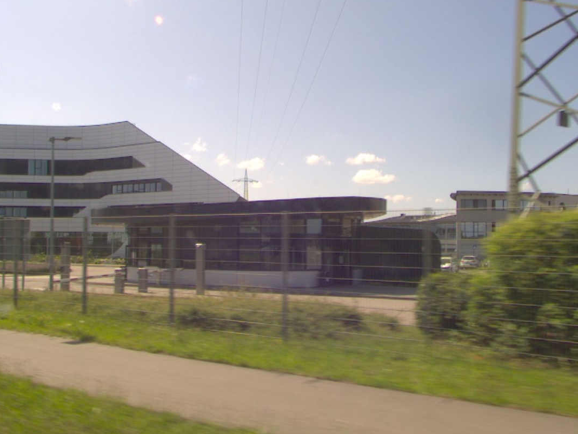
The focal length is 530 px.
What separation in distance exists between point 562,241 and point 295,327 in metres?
4.84

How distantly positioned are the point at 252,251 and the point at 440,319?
3817 millimetres

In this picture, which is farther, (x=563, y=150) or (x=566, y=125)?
(x=566, y=125)

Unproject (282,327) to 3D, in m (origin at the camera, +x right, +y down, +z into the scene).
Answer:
(-0.13, 1.95, 9.70)

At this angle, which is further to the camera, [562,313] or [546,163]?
[546,163]

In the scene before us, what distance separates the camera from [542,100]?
34.5 feet

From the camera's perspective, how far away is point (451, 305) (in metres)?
9.82

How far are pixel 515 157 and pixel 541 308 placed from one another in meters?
4.72

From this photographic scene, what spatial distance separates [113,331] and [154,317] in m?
1.59

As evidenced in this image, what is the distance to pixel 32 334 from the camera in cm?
912

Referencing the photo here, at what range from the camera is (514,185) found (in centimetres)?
1090

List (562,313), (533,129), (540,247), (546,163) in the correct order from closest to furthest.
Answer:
(562,313) → (540,247) → (546,163) → (533,129)

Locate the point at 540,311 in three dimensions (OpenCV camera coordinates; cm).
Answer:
(363, 132, 778)

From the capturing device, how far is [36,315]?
10.7m

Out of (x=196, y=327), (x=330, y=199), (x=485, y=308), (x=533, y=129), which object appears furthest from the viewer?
(x=330, y=199)

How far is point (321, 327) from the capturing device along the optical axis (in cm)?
1002

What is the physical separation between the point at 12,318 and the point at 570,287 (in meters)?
9.85

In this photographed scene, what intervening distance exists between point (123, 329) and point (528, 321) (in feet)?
21.9

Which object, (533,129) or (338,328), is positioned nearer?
(338,328)

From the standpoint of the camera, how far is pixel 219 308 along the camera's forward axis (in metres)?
10.5

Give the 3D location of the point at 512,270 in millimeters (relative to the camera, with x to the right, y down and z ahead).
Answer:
(3314, 766, 7996)

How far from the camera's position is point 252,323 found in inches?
372

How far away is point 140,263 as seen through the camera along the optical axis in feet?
34.5
